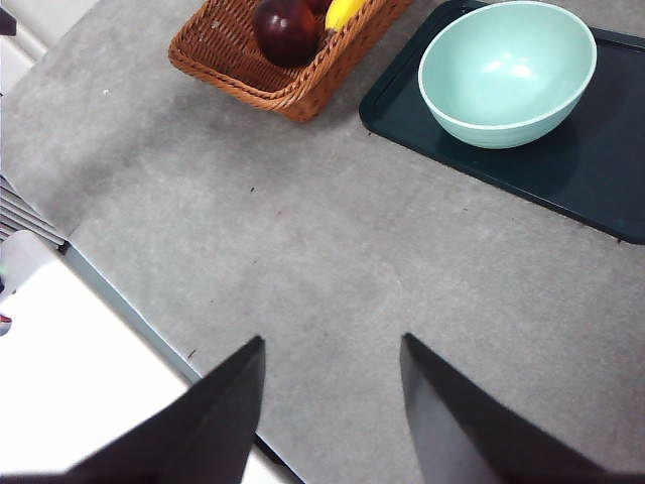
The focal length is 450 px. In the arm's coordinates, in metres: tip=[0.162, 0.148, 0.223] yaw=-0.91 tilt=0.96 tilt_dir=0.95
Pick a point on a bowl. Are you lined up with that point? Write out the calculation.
Bowl: pixel (507, 72)
Going straight down, the gripper lands at: (446, 441)
Error right in the image ~ 0.085 m
Error up in the image ~ 0.279 m
Image right, in the arm's axes = (cos(yaw), sin(yaw)) = (cos(-0.91), sin(-0.91)) = (0.614, -0.790)
Image up, in the arm's axes = (-sin(yaw), cos(yaw)) = (0.790, 0.614)
Move = error right * image right + error up * image up = 0.085 * (0.614, -0.790) + 0.279 * (0.790, 0.614) = (0.273, 0.104) m
Goal = tip + move = (0.162, 0.148) + (0.273, 0.104) = (0.435, 0.252) m
Length of the move = sqrt(0.273**2 + 0.104**2) = 0.292 m
Lined up (within 0.02 m)? 0.292 >= 0.02, so no
